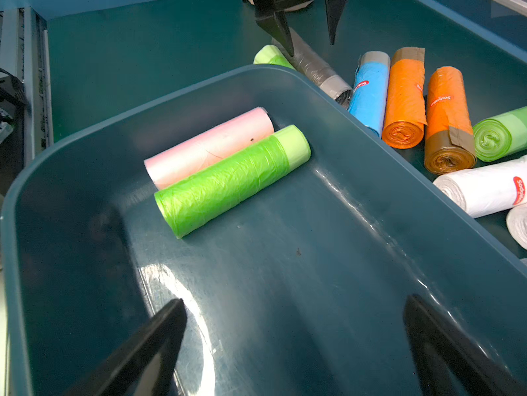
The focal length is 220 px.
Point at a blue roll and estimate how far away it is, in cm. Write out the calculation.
Position in the image: (368, 105)
Edges: (353, 90), (386, 94)
Size in the image = √((386 - 353)² + (94 - 90)²) = 33 px
True size ≈ 4.2 cm
Depth = focal length · true size / size in the image = 220 · 4.2 / 33 = 28.0 cm
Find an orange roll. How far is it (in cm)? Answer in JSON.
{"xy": [405, 116], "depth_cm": 26.3}
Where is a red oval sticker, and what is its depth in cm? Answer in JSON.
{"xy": [519, 183], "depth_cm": 21.6}
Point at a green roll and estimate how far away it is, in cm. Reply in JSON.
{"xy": [517, 129], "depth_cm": 25.0}
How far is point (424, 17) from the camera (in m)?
0.478
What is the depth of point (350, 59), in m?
0.383
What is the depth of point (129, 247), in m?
0.201
